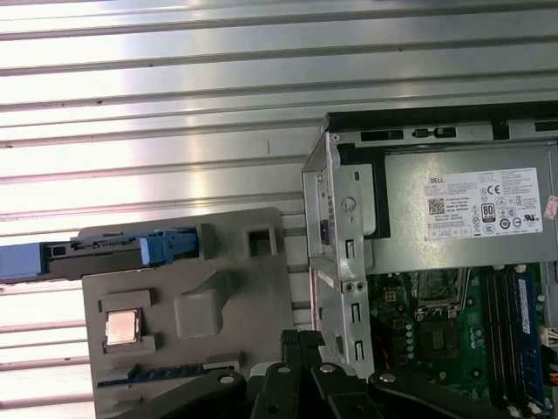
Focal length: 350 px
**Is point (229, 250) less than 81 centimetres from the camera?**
yes

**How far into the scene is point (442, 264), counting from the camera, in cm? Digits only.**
22.2

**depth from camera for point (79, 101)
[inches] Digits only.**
15.0

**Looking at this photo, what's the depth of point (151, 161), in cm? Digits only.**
38.0

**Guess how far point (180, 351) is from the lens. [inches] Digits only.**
14.3

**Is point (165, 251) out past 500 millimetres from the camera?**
no

